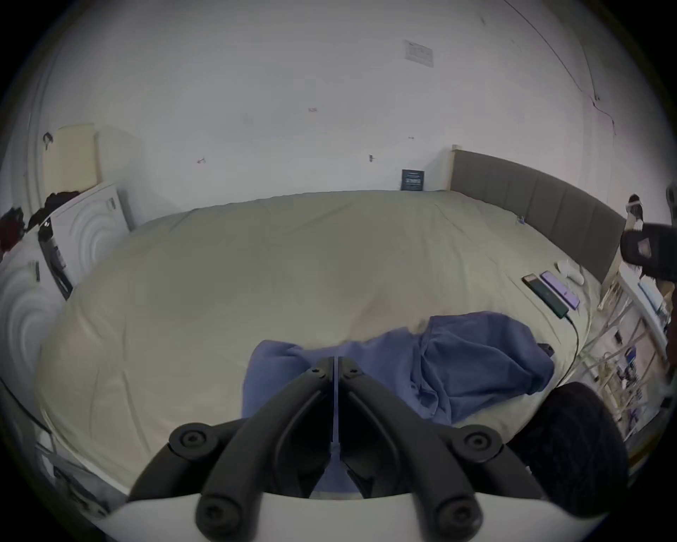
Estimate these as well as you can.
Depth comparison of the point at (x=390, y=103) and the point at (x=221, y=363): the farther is the point at (x=390, y=103).
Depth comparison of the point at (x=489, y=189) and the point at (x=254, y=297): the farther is the point at (x=489, y=189).
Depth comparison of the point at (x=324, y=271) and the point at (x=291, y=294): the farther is the point at (x=324, y=271).
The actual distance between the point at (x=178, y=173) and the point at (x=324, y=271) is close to 115.8 cm.
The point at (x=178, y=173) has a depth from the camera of 83.4 cm.
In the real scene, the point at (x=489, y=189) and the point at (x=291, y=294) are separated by 119.0 cm, point to point.
